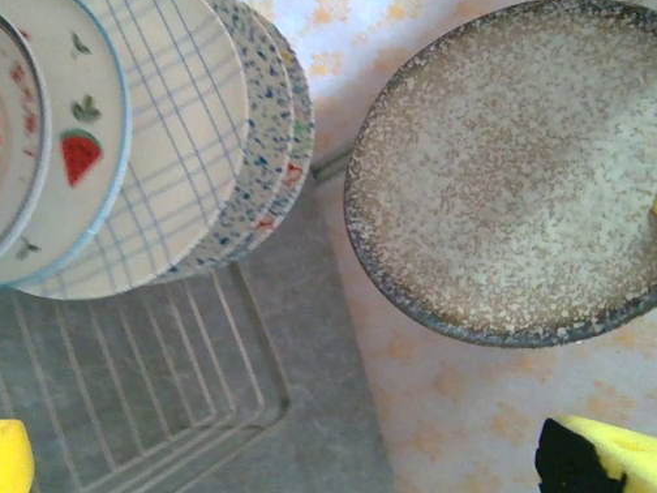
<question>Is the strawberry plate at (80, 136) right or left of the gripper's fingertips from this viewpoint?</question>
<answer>left</answer>
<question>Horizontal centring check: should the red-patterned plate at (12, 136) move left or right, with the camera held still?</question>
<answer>right</answer>
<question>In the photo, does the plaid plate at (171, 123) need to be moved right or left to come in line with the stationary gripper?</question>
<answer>right</answer>
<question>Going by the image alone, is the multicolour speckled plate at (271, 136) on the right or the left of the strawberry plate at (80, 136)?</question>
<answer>right</answer>
